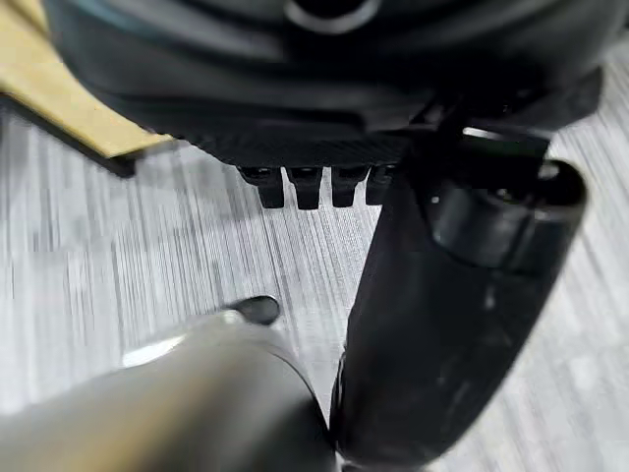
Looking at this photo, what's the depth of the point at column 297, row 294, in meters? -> 0.605 m
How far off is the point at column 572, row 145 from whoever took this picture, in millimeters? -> 643 mm
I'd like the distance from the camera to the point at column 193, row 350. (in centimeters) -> 12.4 cm
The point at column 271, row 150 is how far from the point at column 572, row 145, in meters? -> 0.806 m
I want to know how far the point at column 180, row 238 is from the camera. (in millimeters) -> 647 mm
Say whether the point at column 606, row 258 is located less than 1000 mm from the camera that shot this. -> Yes
